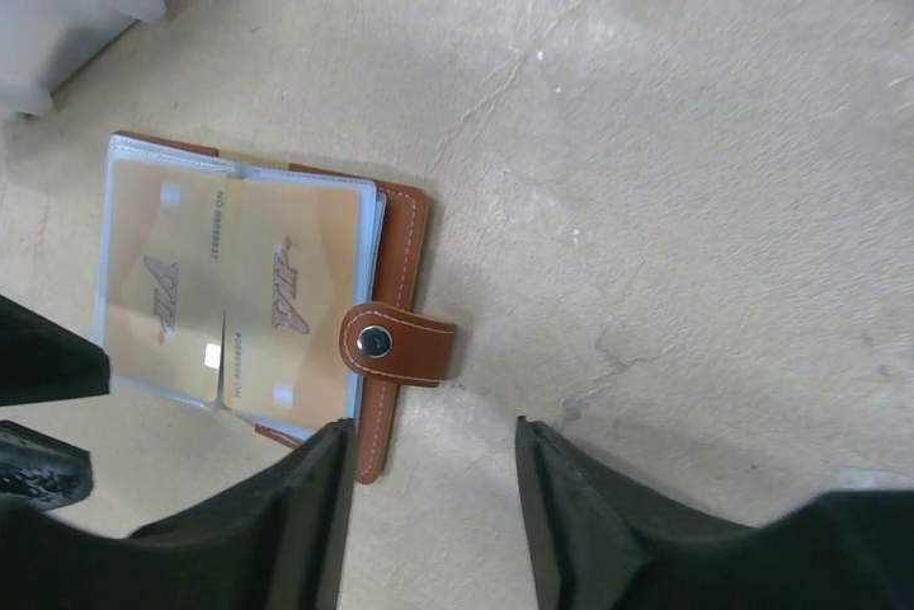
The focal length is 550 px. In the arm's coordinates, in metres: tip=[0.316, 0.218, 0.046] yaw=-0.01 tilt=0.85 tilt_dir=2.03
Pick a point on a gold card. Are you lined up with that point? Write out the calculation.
Gold card: at (290, 240)
Going straight down, the gripper lands at: (483, 388)
Offset right in the picture ≈ -0.066 m
Offset up in the picture ≈ 0.048 m
Picture right, in the arm's axes = (cos(yaw), sin(yaw)) = (cos(-0.01), sin(-0.01)) = (1.000, -0.010)
Picture up, in the arm's axes = (-sin(yaw), cos(yaw)) = (0.010, 1.000)
Move = offset right × picture right + offset up × picture up = -0.066 × (1.000, -0.010) + 0.048 × (0.010, 1.000) = (-0.066, 0.049) m
Goal = tip + move = (0.316, 0.218) + (-0.066, 0.049) = (0.250, 0.267) m
Length of the move = √((-0.066)² + 0.049²) = 0.082 m
Lined up (within 0.02 m)? 0.082 ≥ 0.02, so no
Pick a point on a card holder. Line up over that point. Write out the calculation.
Card holder: at (395, 342)
Going straight down, the gripper lands at: (483, 388)
Offset right in the picture ≈ -0.016 m
Offset up in the picture ≈ 0.017 m
Picture right, in the arm's axes = (cos(yaw), sin(yaw)) = (cos(-0.01), sin(-0.01)) = (1.000, -0.010)
Picture up, in the arm's axes = (-sin(yaw), cos(yaw)) = (0.010, 1.000)
Move = offset right × picture right + offset up × picture up = -0.016 × (1.000, -0.010) + 0.017 × (0.010, 1.000) = (-0.016, 0.017) m
Goal = tip + move = (0.316, 0.218) + (-0.016, 0.017) = (0.300, 0.235) m
Length of the move = √((-0.016)² + 0.017²) = 0.023 m
Lined up already (within 0.02 m)? 0.023 ≥ 0.02, so no
